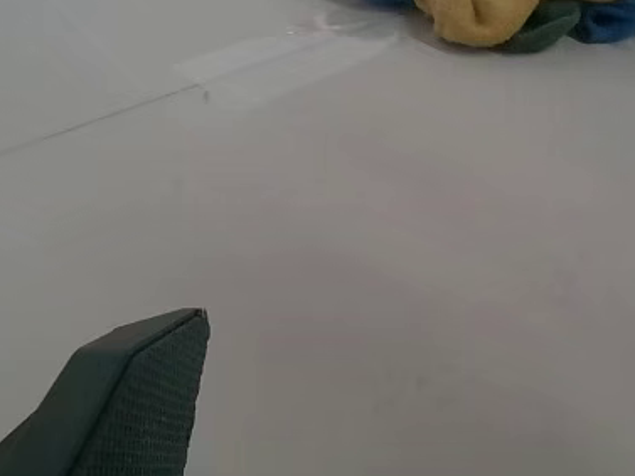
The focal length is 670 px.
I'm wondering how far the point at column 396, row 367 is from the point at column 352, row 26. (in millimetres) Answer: 267 mm.
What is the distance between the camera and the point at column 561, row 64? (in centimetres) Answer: 39.0 cm.
